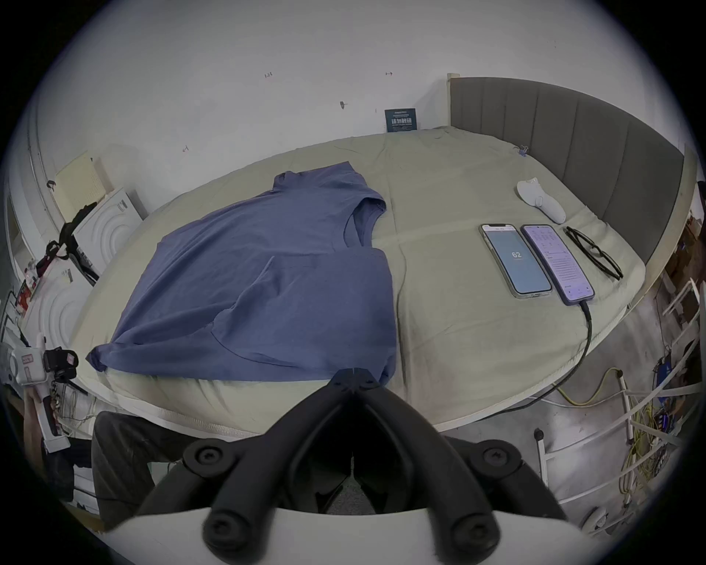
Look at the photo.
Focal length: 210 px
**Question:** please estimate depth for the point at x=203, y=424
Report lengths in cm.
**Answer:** 16.9

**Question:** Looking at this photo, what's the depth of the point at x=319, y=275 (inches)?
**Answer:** 10.1

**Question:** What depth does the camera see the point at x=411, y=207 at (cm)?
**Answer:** 34.4

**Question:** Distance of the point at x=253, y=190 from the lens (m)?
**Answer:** 0.559

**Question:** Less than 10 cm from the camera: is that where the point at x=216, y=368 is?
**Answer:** No

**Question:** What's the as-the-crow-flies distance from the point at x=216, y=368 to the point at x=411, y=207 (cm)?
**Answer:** 38.1

